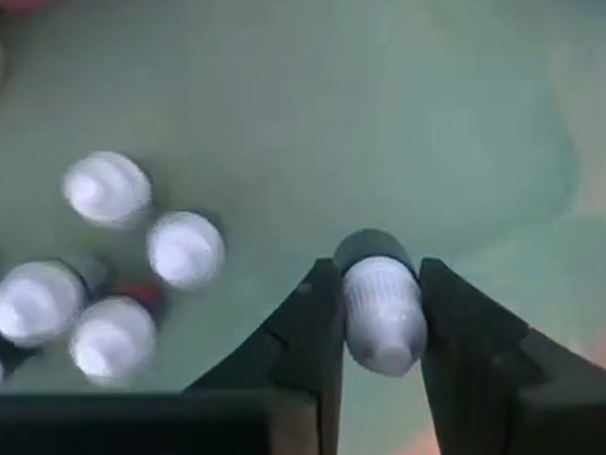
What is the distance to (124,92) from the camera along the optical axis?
0.166 metres

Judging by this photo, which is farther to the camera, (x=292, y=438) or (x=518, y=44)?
(x=518, y=44)

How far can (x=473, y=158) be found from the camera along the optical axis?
0.583ft

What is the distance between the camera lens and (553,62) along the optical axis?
177mm

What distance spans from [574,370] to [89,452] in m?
0.053

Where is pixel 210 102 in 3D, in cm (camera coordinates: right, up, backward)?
(-2.9, 4.0, -16.8)

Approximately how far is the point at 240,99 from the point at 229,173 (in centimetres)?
2.4

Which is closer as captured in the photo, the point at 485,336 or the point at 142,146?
the point at 485,336

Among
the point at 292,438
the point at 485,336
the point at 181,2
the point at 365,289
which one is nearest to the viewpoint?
the point at 292,438

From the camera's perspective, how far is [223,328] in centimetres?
17.6

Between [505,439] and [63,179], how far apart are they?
0.149 m

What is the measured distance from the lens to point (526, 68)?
17.6cm

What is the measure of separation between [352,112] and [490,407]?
12.3 cm

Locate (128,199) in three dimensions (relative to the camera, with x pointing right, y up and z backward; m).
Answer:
(-0.042, 0.007, -0.130)

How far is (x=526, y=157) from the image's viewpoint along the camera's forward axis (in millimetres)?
179

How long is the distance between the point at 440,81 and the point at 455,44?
1.4 centimetres

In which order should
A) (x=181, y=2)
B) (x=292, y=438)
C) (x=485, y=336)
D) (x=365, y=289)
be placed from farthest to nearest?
(x=181, y=2), (x=365, y=289), (x=485, y=336), (x=292, y=438)

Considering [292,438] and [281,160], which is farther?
[281,160]

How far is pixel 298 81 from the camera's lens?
0.557ft

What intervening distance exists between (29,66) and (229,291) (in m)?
0.092

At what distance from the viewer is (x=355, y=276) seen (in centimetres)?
9.8

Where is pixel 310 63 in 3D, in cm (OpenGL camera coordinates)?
(0.2, 5.4, -17.0)

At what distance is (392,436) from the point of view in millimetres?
185
